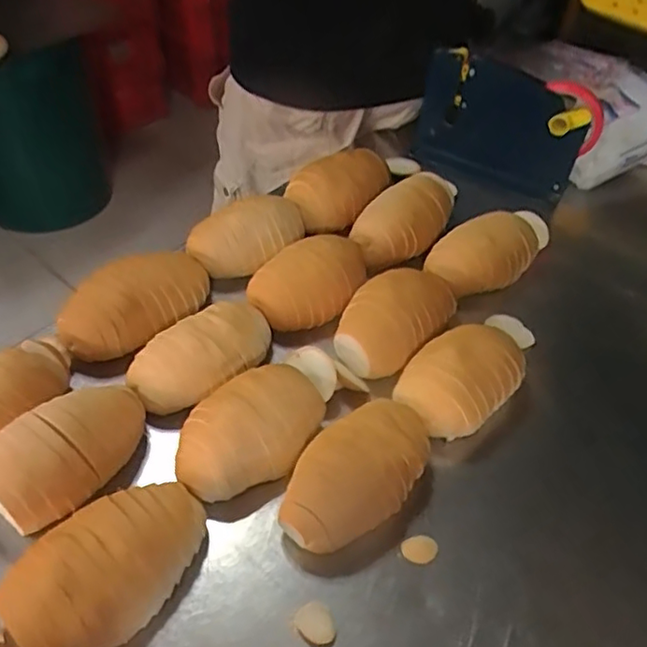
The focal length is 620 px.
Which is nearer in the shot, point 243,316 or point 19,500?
point 19,500

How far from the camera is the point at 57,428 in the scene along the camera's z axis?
49.6cm

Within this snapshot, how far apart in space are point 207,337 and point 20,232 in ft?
4.219

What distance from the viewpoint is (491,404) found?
55.8 cm

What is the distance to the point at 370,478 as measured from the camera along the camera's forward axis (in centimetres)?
49.4

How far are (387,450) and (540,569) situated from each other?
15.3 centimetres

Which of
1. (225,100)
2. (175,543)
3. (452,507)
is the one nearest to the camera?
(175,543)

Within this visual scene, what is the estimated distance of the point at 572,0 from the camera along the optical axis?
3.086ft

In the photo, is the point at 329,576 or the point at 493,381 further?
the point at 493,381

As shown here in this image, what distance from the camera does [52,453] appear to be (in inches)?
18.70

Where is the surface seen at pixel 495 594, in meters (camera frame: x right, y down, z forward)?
(0.134, 0.211, 0.485)

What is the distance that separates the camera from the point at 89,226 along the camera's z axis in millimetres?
1731

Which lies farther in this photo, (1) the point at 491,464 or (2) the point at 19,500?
(1) the point at 491,464

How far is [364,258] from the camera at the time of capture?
689mm

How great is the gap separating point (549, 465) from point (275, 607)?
270mm

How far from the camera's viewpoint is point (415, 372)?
575mm

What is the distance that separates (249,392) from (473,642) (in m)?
0.260

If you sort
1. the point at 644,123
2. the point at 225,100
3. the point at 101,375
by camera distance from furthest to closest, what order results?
the point at 225,100 → the point at 644,123 → the point at 101,375

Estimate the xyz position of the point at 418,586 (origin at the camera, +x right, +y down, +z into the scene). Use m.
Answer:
(0.075, 0.207, 0.489)

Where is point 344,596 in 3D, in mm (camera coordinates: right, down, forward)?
(16, 212, 483)

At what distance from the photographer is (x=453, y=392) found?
0.544 metres

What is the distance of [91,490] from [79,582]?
88 millimetres

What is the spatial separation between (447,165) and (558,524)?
494 mm
